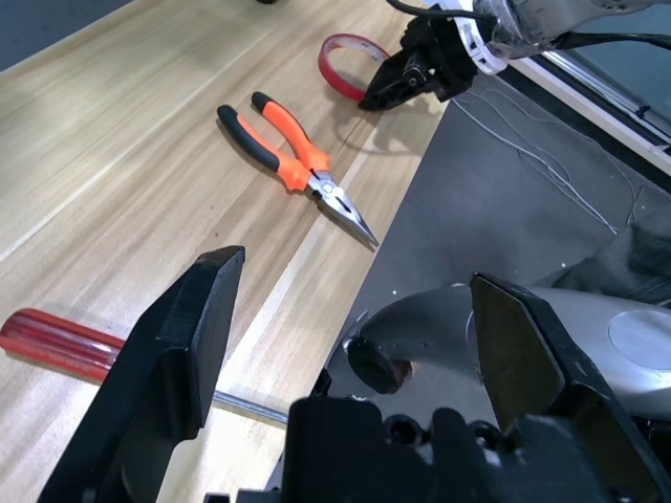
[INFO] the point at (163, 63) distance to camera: 0.34 m
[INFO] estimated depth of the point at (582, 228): 1.44 m
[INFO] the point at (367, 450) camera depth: 0.06 m
